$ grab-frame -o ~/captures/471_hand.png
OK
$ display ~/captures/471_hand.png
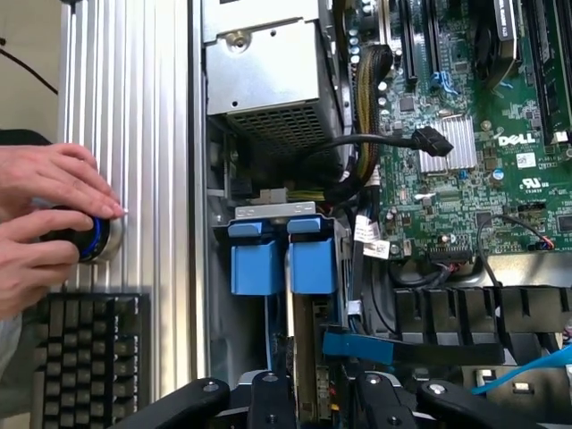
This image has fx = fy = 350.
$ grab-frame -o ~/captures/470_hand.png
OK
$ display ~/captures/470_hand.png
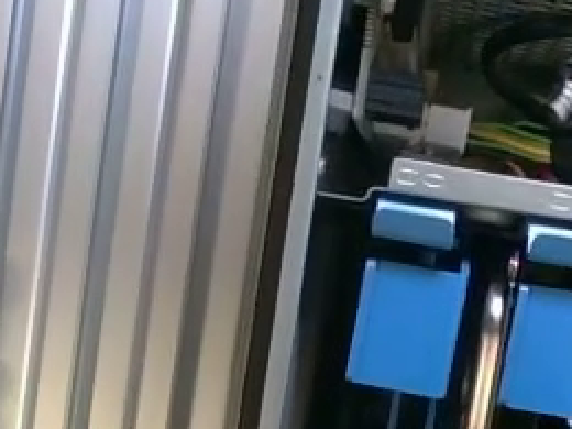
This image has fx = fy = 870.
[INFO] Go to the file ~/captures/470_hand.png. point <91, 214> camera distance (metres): 0.354
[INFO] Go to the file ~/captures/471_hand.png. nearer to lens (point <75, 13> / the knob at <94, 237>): knob at <94, 237>
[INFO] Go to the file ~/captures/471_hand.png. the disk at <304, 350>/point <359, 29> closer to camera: disk at <304, 350>
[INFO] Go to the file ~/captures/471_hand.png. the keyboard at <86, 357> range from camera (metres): 0.347
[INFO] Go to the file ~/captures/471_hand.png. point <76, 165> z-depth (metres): 0.353
